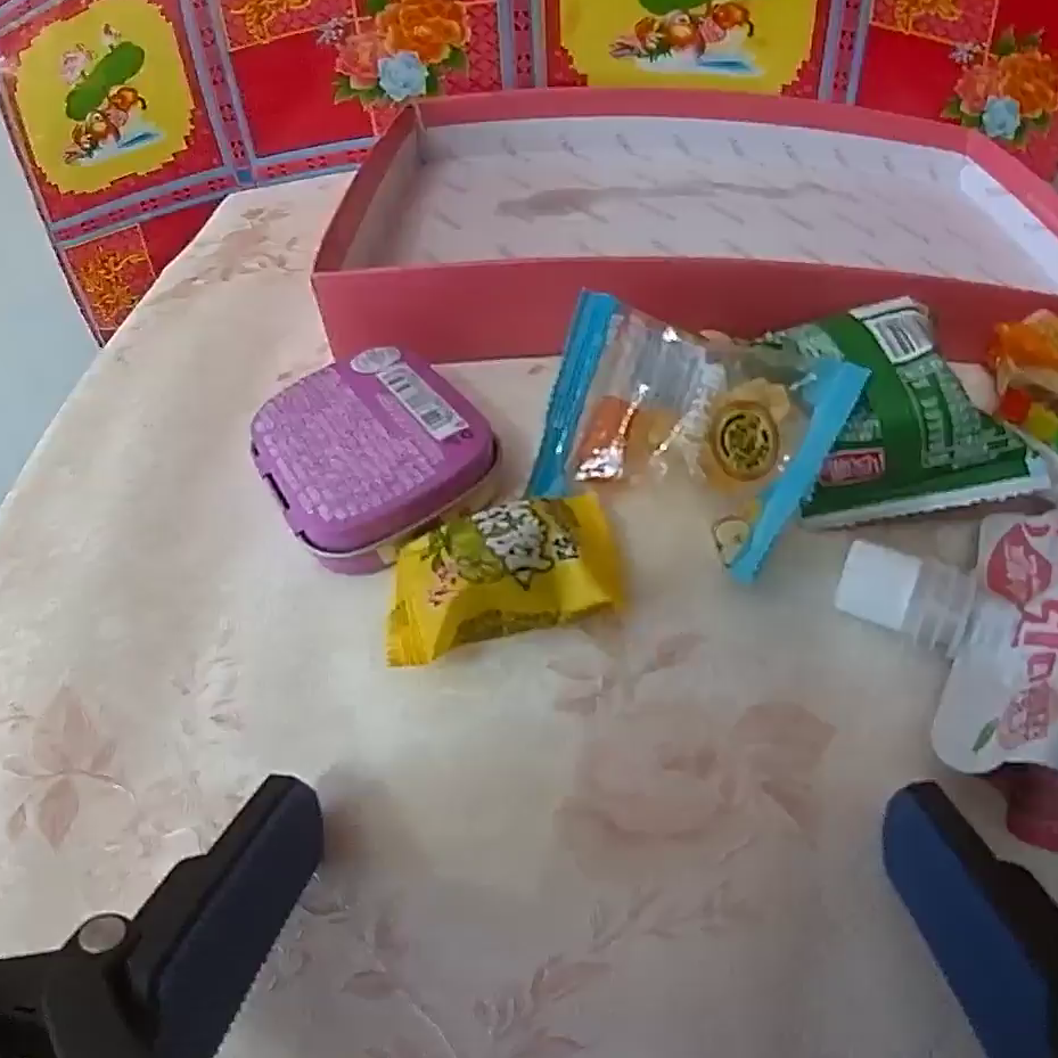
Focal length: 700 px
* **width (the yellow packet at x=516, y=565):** 23 millimeters.
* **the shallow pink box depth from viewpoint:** 235 millimeters.
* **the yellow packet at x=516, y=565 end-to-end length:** 42 millimeters.
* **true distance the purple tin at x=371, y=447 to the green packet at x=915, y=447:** 113 millimeters.
